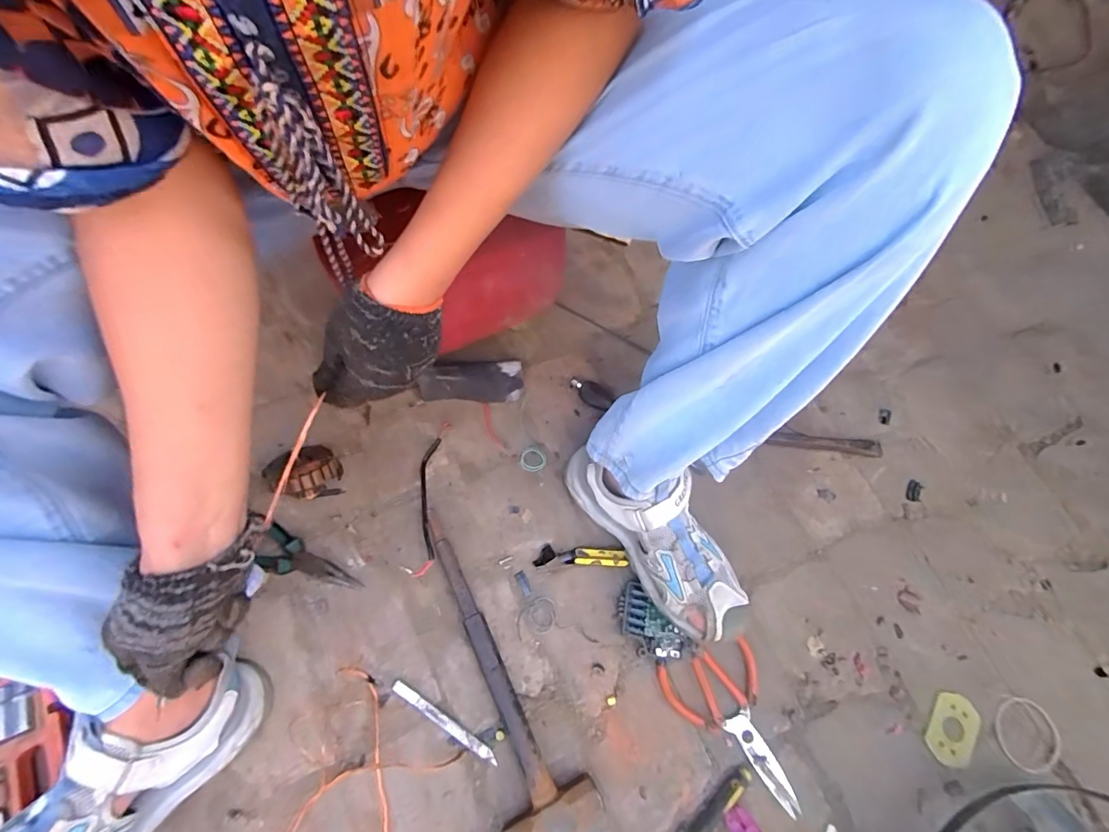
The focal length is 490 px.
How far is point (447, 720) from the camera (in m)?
0.530
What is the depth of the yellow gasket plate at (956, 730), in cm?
54.6
